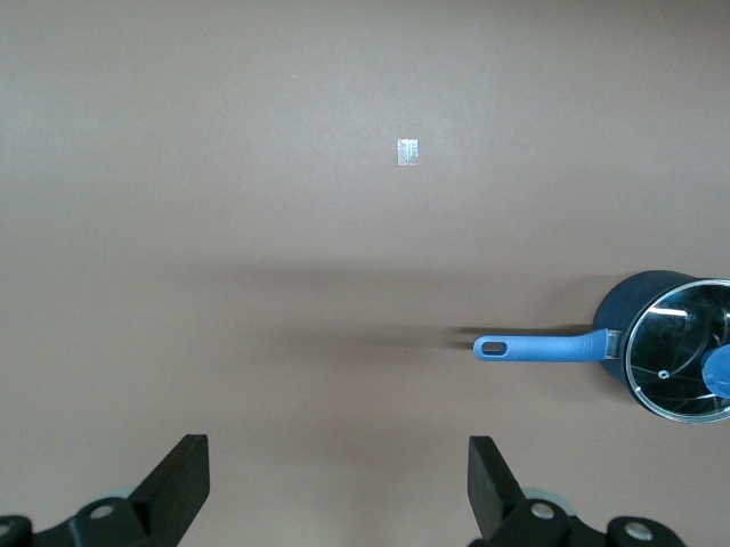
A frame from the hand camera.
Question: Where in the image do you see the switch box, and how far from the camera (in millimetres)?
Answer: no switch box in this image

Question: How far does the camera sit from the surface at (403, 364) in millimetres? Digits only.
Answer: 588

